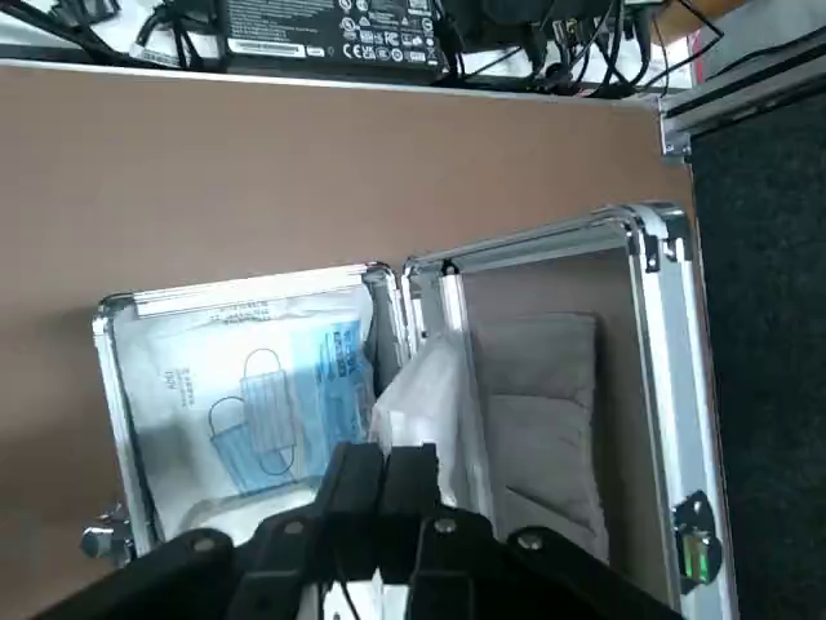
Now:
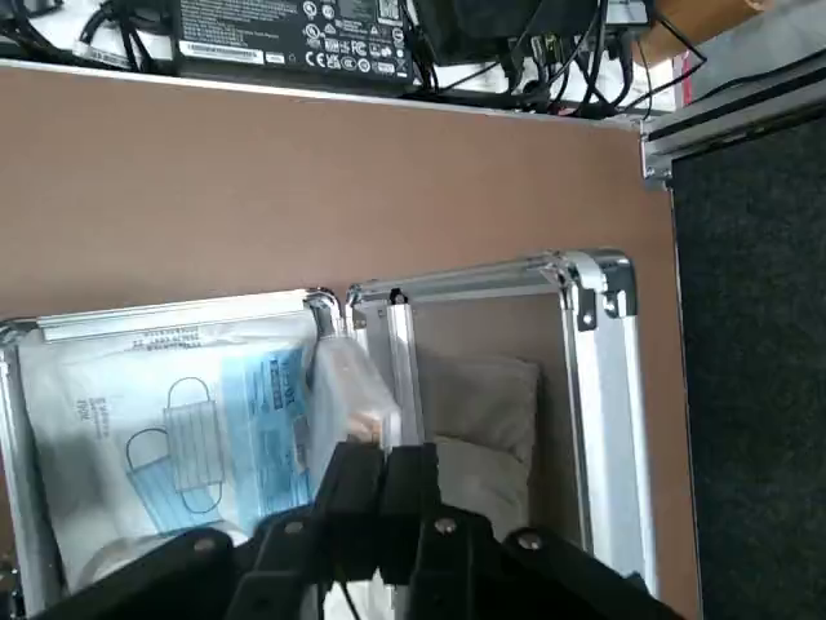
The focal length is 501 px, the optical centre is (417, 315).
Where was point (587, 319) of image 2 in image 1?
[652, 262]
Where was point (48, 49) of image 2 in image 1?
[108, 53]
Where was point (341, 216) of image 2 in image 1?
[380, 200]
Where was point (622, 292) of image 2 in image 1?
[679, 239]
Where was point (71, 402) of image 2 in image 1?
[160, 372]
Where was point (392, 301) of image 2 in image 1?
[444, 272]
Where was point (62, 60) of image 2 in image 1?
[121, 62]
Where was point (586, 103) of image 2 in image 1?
[606, 84]
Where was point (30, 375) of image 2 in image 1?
[125, 348]
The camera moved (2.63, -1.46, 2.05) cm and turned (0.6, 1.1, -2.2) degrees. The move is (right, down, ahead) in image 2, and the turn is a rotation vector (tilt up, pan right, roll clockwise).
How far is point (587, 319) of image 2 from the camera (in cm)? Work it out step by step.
Match in image 1: (652, 262)
Lens distortion: small
Without the rotation = (652, 262) rotated by (-0.6, -1.1, 2.2) degrees = (642, 277)
Disparity in x = 642 - 587 = 55 px
Pixels from centre = 642 - 417 = 225 px
Depth = (focal length * move right - pixels from centre * move ahead) / disparity = (501 * 2.63 - 225 * 2.05) / 55 = (1317.63 - 461.25) / 55 = 856.38 / 55 = 15.6 cm
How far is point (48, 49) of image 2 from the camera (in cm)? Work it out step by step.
Match in image 1: (108, 53)
Lens distortion: small
Without the rotation = (108, 53) rotated by (-0.6, -1.1, 2.2) degrees = (107, 45)
Disparity in x = 107 - 48 = 59 px
Pixels from centre = 107 - 417 = -310 px
Depth = (focal length * move right - pixels from centre * move ahead) / disparity = (501 * 2.63 - (-310) * 2.05) / 59 = (1317.63 - (-635.5)) / 59 = 1953.13 / 59 = 33.1 cm
